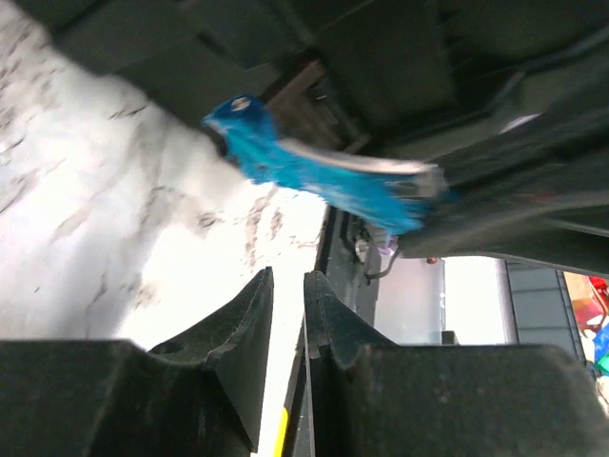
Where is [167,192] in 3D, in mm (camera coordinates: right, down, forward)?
(-73, -21, 196)

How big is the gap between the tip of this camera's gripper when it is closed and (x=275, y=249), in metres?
0.131

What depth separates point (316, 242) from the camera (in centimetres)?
34.2

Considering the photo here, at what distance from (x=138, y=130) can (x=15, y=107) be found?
0.174ft

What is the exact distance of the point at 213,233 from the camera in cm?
22.2

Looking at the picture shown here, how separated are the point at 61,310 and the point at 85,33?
109 millimetres

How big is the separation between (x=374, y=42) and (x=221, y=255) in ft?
0.483

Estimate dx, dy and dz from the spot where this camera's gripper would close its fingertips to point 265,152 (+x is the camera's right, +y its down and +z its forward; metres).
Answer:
(-0.006, -0.043, -0.034)

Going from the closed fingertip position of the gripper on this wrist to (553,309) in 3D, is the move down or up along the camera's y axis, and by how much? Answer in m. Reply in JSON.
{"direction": "down", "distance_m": 0.376}

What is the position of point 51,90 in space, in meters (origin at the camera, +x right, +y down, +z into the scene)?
(-0.103, -0.057, 0.149)

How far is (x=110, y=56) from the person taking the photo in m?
0.153

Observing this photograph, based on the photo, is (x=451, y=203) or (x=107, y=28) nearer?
(x=451, y=203)

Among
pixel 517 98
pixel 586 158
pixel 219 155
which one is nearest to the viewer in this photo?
pixel 586 158

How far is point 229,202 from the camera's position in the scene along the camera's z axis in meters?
0.240

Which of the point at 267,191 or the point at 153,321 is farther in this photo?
the point at 267,191

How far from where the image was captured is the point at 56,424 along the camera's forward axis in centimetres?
2.9

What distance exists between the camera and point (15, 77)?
13.8 cm

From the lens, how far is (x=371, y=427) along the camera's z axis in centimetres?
3.0

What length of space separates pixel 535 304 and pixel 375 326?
1.893m

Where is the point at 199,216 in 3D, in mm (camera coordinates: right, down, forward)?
(-62, -9, 213)

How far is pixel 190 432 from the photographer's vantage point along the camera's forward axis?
54 millimetres

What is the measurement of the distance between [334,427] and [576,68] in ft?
0.548

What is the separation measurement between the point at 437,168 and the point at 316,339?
0.057 meters

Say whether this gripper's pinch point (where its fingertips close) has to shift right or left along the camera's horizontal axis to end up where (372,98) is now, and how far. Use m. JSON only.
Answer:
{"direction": "right", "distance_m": 0.033}

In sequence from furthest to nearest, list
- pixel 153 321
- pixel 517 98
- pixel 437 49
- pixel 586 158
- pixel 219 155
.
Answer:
pixel 219 155 > pixel 153 321 > pixel 517 98 > pixel 437 49 > pixel 586 158

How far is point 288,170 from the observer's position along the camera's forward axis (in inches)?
4.48
